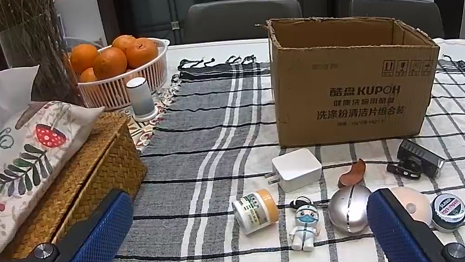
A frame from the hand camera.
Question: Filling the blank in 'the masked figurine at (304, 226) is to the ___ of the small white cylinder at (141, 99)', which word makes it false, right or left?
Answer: left

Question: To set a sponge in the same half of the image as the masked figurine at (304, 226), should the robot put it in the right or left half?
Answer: right

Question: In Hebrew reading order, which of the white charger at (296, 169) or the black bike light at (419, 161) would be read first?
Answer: the black bike light

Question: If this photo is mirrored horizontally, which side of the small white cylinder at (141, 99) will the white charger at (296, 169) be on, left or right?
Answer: left

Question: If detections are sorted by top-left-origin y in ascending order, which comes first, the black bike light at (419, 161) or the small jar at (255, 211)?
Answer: the black bike light

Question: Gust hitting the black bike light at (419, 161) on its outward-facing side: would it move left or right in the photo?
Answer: left

